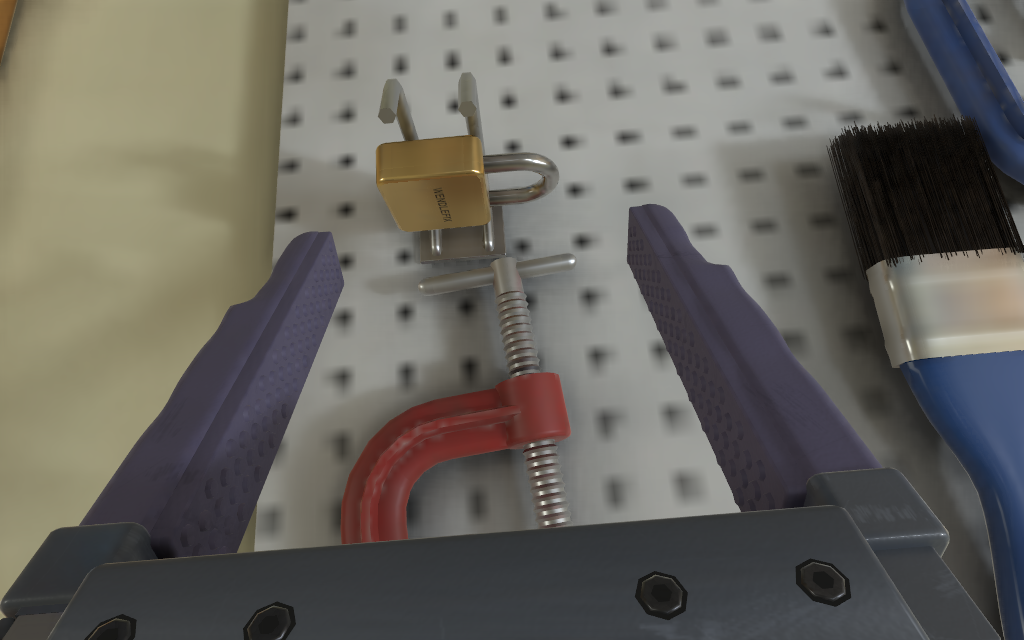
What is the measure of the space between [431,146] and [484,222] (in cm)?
4.1

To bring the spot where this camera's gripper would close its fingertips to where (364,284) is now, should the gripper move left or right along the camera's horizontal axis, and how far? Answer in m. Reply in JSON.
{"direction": "left", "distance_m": 0.053}

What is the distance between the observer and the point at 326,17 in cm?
29.6

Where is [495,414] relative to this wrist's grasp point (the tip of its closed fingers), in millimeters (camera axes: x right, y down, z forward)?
(3, 53, 34)

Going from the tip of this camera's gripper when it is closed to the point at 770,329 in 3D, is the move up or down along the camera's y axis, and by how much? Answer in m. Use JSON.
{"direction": "down", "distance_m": 0.023}

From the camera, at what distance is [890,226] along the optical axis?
21.7 centimetres

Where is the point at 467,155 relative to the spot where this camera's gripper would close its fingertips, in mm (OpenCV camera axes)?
(-6, -33, 27)

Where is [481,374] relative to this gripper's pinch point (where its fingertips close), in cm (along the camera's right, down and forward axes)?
(-0.4, 4.2, 6.6)

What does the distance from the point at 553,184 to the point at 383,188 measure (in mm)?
60

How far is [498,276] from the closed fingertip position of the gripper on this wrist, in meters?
0.058

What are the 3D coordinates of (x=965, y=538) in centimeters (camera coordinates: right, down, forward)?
(15.8, 7.6, 20.7)

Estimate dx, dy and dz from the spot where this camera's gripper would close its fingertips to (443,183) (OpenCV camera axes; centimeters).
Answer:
(-1.5, -2.4, 3.0)

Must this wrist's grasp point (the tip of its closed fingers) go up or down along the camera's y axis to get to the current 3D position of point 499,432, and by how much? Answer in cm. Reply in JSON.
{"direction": "down", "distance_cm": 5.9}

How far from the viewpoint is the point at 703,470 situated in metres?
0.218

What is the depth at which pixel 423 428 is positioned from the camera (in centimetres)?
20.0

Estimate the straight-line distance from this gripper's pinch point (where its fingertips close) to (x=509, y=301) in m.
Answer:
0.055

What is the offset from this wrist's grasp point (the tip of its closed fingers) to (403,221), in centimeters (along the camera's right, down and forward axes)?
(-3.2, -1.6, 5.4)

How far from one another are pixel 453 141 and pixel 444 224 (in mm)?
38

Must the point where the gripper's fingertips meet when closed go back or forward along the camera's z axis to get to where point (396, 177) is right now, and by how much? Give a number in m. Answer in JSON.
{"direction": "forward", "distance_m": 0.026}

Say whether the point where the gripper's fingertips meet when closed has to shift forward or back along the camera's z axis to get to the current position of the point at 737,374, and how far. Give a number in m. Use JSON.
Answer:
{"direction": "back", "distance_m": 0.068}
